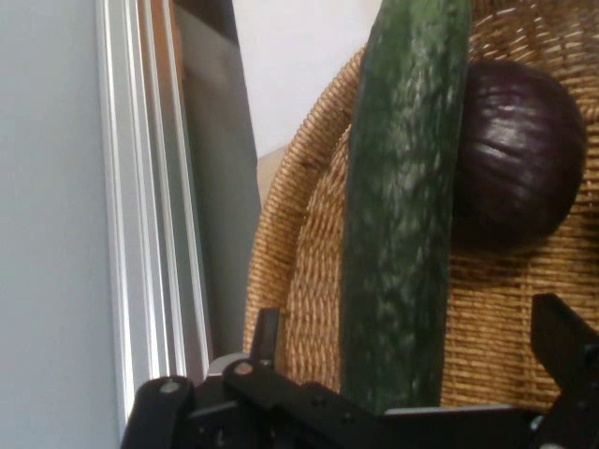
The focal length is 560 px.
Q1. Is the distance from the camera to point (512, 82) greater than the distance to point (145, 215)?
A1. No.

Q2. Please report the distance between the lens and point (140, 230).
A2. It's roughly 417 millimetres from the lens.

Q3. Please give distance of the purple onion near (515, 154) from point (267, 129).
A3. That's roughly 175 millimetres.

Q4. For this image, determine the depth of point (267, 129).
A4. That's 350 millimetres.

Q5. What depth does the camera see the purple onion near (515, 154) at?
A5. Around 209 millimetres.

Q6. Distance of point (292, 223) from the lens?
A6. I'd say 273 millimetres.

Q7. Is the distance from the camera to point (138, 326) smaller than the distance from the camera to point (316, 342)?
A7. No.

